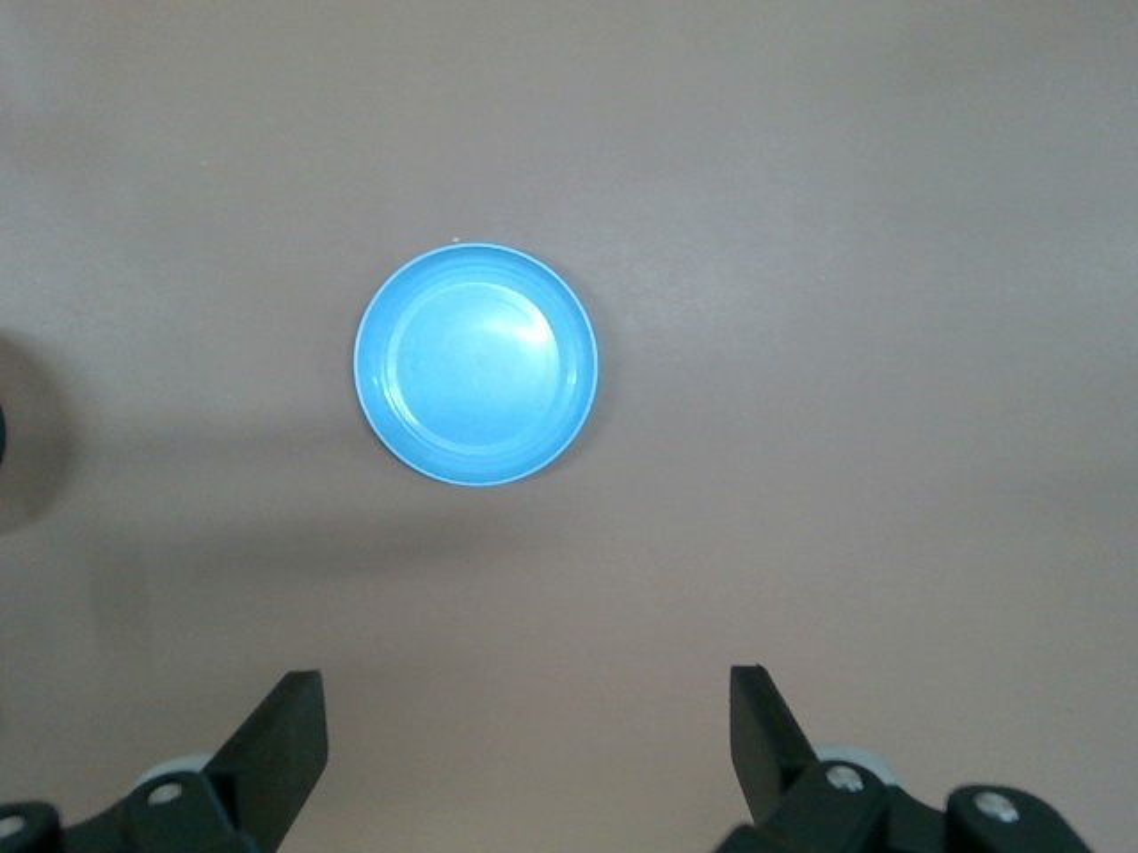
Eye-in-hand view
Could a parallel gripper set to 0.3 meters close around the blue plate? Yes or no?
Yes.

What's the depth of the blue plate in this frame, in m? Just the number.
0.575

